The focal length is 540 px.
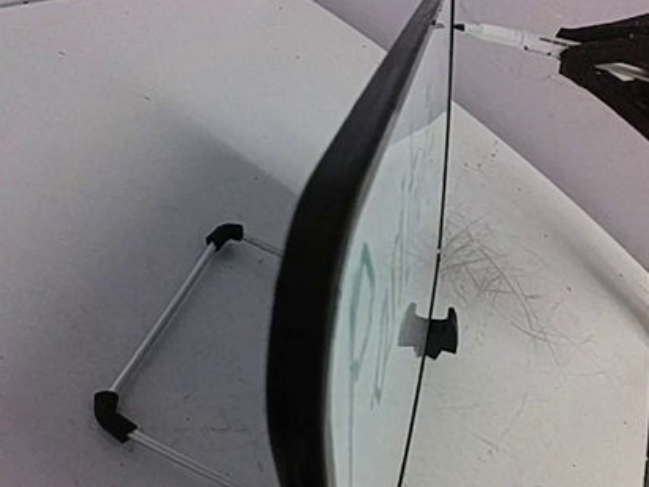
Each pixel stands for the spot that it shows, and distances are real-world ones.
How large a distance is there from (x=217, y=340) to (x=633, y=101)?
25.3 cm

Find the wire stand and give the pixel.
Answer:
(116,416)

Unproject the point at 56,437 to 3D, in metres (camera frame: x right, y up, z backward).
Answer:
(-0.119, -0.084, -0.207)

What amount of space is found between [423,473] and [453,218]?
0.879 ft

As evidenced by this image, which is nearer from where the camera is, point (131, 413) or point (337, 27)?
point (131, 413)

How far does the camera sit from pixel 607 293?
546 millimetres

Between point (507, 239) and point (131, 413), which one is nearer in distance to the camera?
point (131, 413)

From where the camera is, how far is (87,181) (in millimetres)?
319

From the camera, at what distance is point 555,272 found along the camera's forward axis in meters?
0.52

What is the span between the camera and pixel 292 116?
0.49 meters

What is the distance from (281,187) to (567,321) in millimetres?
290

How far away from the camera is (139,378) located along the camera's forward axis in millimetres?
247

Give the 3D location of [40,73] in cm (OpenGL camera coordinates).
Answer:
(-22.4, 13.5, -37.1)

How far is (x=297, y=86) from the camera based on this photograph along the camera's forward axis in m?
0.54

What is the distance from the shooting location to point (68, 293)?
0.853 ft

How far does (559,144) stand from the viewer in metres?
0.69

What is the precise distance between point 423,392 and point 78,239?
22.8 centimetres

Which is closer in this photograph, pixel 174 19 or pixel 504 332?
pixel 504 332
